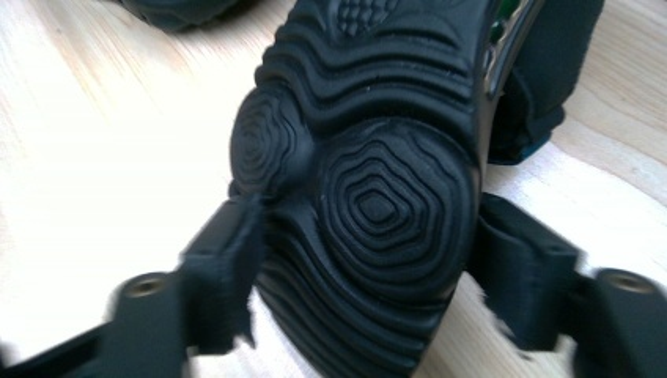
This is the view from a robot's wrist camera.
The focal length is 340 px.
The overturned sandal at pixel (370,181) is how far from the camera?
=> Maybe 2.8 inches.
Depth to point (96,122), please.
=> Close to 6.9 inches.
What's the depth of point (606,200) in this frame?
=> It's roughly 4.8 inches from the lens.
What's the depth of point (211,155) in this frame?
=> It's 6.2 inches away.
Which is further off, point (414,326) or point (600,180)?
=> Point (600,180) is the more distant one.
